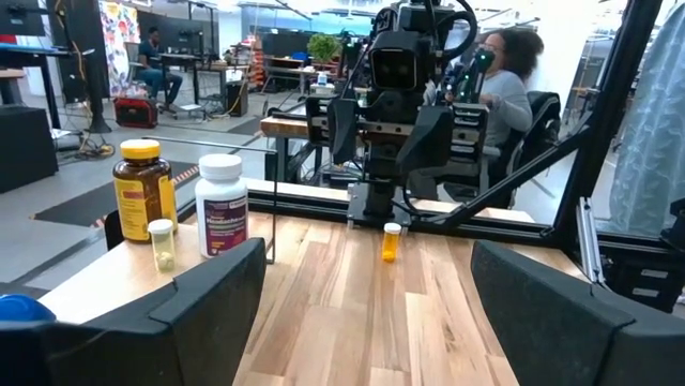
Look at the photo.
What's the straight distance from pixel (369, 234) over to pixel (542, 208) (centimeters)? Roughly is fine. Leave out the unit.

244

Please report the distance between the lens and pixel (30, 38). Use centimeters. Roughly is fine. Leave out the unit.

321

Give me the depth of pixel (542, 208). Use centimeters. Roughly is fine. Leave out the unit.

262

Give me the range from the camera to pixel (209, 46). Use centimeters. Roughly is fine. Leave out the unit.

479

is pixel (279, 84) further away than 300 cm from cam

yes

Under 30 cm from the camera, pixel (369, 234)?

no

